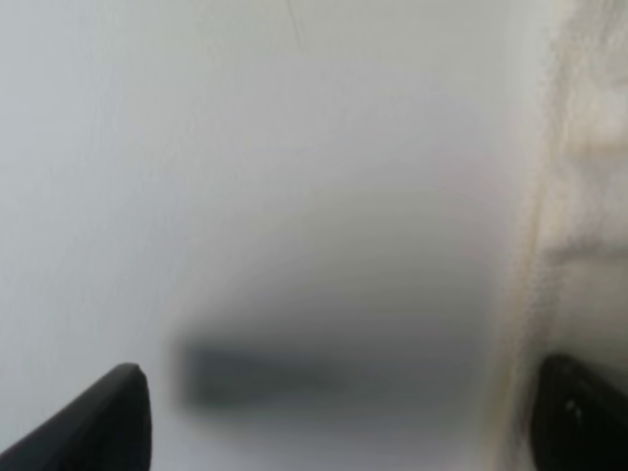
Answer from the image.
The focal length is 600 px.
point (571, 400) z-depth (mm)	100
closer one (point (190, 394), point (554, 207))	point (554, 207)
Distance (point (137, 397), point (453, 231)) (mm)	64
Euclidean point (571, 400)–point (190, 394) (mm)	75
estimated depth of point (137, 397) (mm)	104
